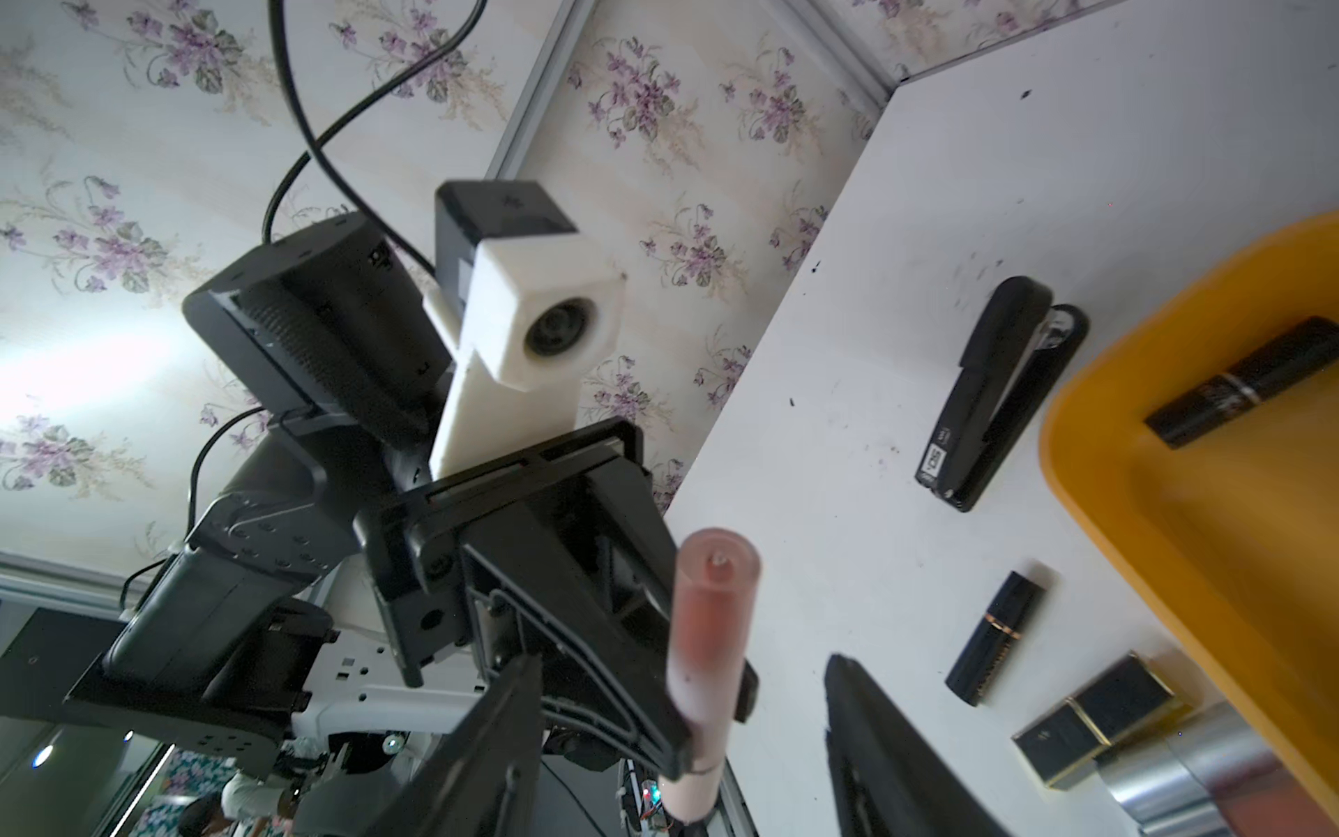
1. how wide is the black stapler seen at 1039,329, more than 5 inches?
No
